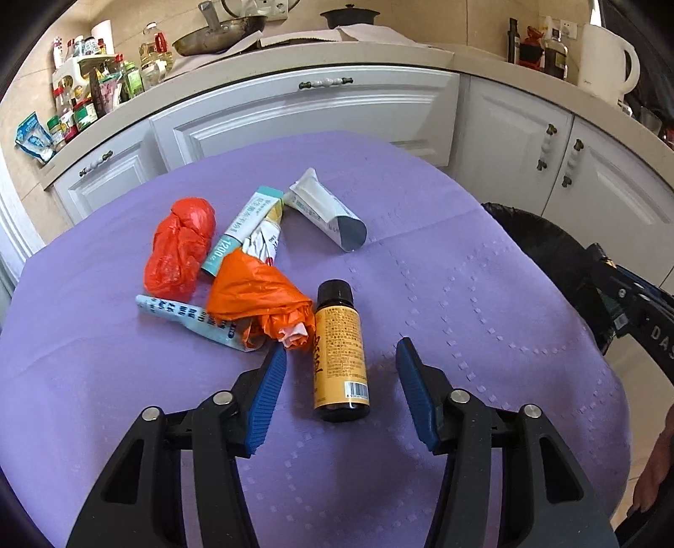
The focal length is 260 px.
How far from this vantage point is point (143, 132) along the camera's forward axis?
1.261ft

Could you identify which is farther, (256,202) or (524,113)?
(524,113)

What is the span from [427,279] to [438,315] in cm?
2.7

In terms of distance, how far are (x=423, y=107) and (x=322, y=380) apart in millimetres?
705

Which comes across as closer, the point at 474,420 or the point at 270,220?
the point at 474,420

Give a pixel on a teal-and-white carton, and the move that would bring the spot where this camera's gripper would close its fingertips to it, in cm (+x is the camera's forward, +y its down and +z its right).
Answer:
[244, 229], offset (4.2, -7.2, -6.8)

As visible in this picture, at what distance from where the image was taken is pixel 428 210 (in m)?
0.200

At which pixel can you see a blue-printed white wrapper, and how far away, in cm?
(189, 320), 12.7 cm

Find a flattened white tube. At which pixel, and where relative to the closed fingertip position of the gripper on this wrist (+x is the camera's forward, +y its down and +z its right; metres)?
[324,210], offset (0.028, -0.080, -0.010)

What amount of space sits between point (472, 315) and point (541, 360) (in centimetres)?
5.3

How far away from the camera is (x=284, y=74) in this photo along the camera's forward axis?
0.399m

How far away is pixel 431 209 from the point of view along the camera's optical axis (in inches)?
7.90

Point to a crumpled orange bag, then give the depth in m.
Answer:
(261, 299), 0.113 m

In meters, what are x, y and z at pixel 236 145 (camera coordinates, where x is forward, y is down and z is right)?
(0.481, -0.304, -0.231)

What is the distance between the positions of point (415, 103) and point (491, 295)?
0.615 m

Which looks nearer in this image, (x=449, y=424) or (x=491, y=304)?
(x=449, y=424)

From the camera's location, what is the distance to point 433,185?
0.751 ft

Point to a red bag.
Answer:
(181,248)

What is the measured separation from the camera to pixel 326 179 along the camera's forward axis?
0.245 m

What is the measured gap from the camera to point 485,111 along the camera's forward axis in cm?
49.8

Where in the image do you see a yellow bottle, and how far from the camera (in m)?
(338, 354), 0.107 m

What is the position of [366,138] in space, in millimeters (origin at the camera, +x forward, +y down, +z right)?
(338, -214, 39)

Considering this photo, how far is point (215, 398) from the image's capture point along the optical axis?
0.237ft
